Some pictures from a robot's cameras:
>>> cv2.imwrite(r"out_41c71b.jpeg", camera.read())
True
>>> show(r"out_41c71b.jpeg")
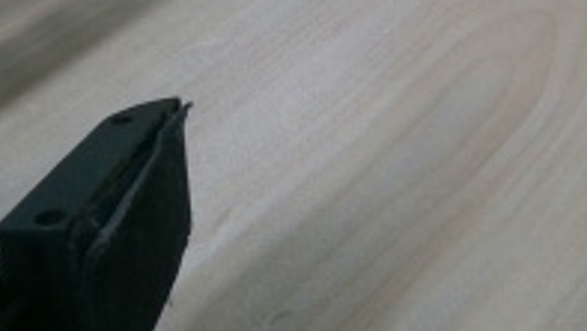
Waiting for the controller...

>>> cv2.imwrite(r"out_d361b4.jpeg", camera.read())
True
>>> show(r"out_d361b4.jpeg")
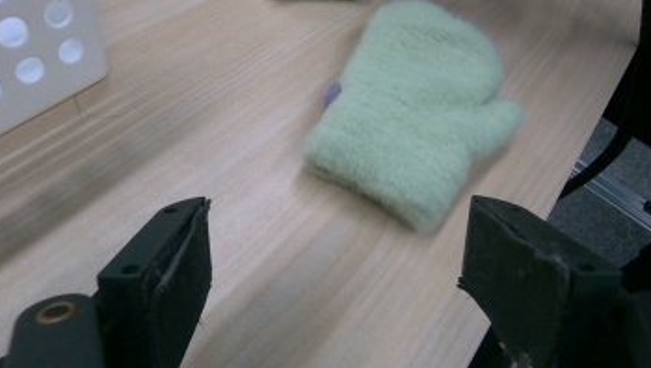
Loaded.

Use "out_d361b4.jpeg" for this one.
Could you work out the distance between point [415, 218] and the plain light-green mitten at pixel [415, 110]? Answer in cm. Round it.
about 4cm
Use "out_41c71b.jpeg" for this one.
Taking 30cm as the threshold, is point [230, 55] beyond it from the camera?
no
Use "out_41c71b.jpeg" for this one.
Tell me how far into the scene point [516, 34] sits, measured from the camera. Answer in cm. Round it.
about 17cm
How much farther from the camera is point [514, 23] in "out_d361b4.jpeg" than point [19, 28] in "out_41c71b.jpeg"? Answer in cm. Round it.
11cm
